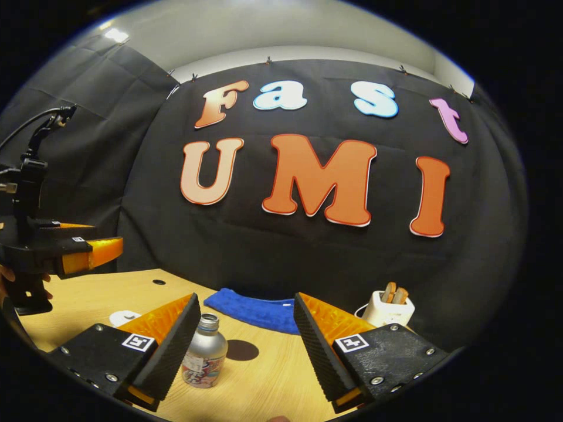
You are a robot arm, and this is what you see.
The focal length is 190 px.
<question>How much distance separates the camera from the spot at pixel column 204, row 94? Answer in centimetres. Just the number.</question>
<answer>86.0</answer>
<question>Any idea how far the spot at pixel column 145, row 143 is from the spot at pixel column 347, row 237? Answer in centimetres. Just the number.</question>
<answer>115.6</answer>
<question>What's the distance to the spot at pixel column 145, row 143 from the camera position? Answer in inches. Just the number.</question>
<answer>32.7</answer>
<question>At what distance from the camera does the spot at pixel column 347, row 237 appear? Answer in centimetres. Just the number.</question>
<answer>55.9</answer>
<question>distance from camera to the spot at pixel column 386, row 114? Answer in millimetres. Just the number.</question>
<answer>569</answer>
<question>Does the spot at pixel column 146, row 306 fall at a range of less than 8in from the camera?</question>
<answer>No.</answer>
